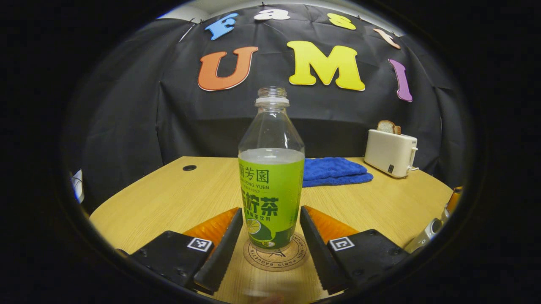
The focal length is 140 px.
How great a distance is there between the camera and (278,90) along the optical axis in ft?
0.32

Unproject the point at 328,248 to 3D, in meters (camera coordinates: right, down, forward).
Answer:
(0.040, 0.072, 0.065)

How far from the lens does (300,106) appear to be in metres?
0.44

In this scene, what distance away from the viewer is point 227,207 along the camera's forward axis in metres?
0.22

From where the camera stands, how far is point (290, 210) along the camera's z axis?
10.9 centimetres

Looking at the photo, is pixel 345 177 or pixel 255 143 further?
pixel 345 177

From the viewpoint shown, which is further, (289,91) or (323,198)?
(289,91)

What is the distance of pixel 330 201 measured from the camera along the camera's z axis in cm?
22.7

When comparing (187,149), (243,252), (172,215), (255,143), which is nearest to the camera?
(255,143)

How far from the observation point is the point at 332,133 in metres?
0.46

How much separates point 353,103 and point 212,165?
591 millimetres

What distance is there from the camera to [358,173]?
0.994ft

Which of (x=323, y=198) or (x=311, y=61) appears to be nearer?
(x=323, y=198)

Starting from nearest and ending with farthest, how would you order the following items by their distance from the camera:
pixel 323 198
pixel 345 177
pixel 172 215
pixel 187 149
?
1. pixel 172 215
2. pixel 323 198
3. pixel 345 177
4. pixel 187 149

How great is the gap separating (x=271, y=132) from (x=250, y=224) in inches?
4.00

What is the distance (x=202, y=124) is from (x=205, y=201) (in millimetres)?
395

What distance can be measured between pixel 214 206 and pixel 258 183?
17.1 centimetres

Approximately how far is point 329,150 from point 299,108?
212 millimetres

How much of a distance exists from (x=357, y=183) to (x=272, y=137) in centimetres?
30.4

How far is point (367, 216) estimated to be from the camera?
0.16 m

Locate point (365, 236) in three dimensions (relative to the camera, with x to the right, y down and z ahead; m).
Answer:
(0.068, 0.066, 0.061)

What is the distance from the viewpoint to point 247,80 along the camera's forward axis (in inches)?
17.09

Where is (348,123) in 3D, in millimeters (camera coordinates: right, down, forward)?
(304, -138, 448)
